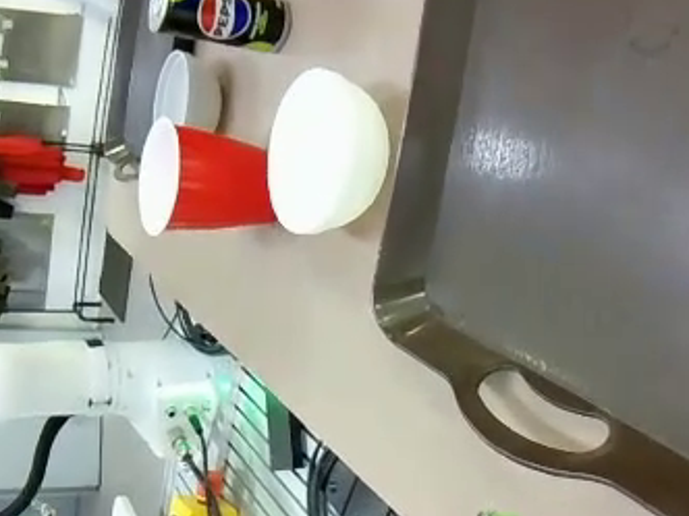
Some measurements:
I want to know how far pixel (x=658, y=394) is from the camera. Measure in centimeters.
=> 31.3
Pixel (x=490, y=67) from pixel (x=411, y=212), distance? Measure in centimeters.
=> 9.9
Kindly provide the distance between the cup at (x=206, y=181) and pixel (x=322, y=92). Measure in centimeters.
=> 15.1
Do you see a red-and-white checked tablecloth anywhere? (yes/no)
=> No
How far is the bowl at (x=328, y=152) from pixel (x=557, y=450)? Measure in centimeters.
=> 24.1
